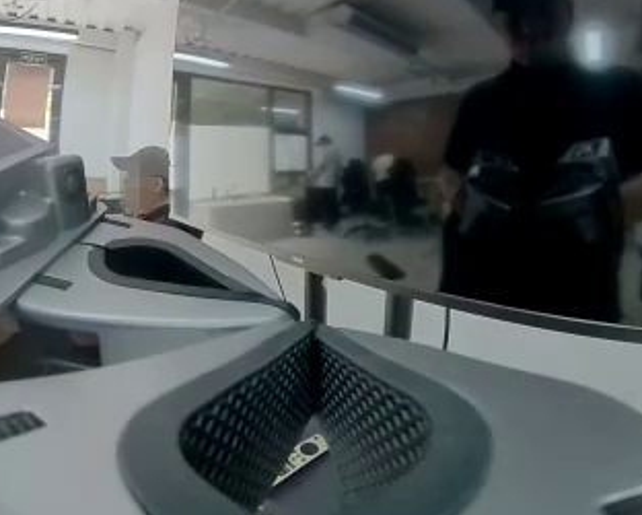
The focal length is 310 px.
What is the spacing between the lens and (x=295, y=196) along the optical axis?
0.431m

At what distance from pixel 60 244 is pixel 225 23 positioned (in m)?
0.623

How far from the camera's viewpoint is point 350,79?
1.063ft

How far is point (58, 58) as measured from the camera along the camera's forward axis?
2.271 meters

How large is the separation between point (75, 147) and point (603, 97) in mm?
3990

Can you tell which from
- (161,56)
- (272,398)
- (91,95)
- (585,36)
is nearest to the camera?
(272,398)

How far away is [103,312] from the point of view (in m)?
0.096

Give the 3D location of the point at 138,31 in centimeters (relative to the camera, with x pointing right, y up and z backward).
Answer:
(-208.3, 237.3, -252.9)

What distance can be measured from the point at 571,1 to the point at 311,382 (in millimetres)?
312

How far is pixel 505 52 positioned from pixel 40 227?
336 mm

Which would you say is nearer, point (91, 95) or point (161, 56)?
point (161, 56)

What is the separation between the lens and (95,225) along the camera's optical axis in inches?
5.81

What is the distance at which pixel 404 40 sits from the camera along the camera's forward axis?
0.263m

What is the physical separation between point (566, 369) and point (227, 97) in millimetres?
1018

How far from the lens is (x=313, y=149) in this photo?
15.35 inches

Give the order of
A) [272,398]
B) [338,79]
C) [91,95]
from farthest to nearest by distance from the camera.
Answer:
[91,95] → [338,79] → [272,398]

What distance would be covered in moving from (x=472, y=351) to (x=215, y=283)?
2.972ft

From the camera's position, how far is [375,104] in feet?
1.008

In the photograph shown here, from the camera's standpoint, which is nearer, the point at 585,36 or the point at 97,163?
the point at 585,36

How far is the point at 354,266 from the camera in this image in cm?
36.9

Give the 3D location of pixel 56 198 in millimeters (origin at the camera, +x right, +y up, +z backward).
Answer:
(-125, 20, -119)

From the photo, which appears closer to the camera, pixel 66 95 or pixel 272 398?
pixel 272 398

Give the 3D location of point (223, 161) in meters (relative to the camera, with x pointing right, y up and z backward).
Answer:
(-0.194, 0.181, -0.572)
